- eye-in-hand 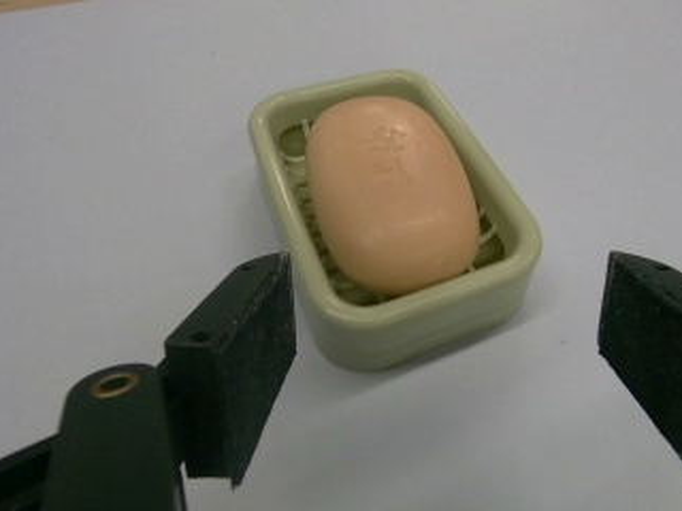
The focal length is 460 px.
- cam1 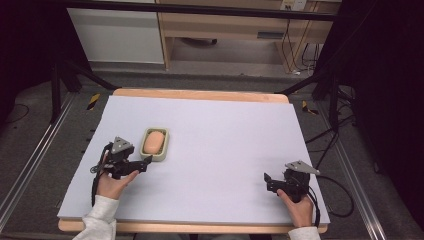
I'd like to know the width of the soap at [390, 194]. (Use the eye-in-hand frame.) 0.056 m
